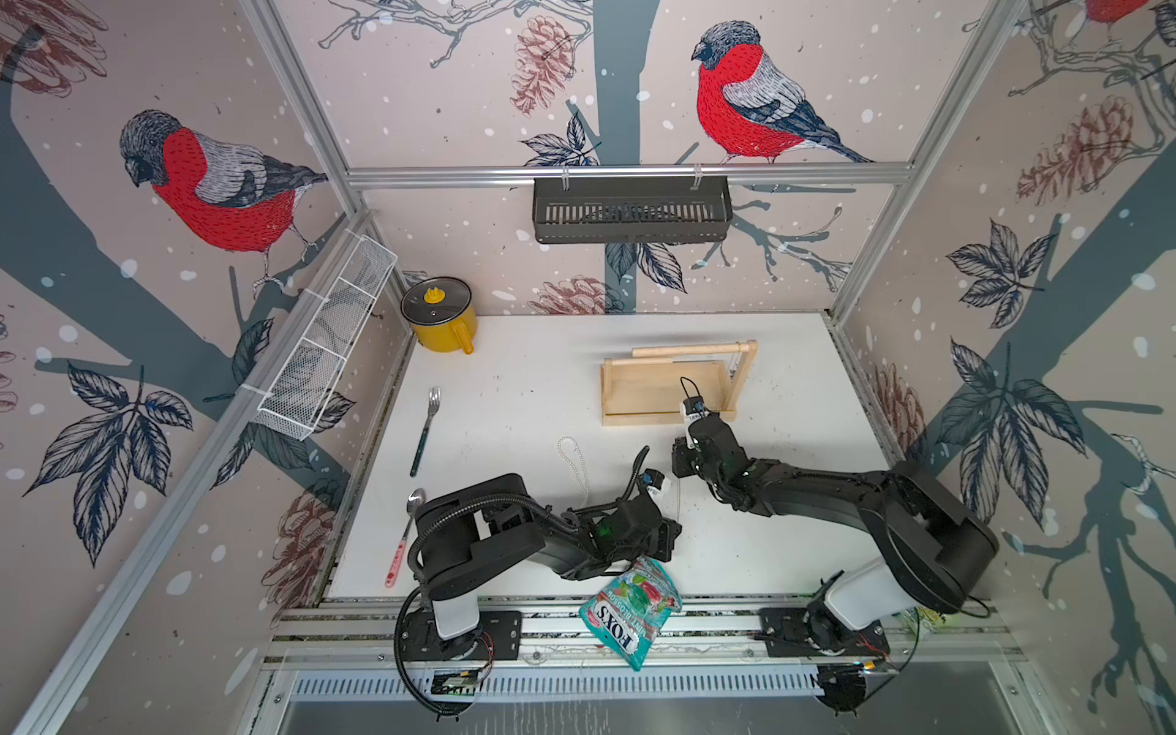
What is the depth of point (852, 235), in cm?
107.7
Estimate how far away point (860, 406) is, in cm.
105.5
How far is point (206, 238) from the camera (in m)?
0.648
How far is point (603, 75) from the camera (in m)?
0.833
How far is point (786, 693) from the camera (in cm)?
70.0
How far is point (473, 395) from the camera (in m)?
1.066
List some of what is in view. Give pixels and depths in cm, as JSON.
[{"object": "black hanging metal basket", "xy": [593, 211], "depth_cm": 107.7}, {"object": "white wire mesh shelf", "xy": [297, 397], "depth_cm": 80.1}, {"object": "teal handled fork", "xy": [435, 393], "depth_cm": 105.5}, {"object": "yellow pot with lid", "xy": [441, 313], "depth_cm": 107.7}]
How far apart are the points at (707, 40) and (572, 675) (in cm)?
110.3
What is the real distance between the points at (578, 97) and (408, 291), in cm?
63.8
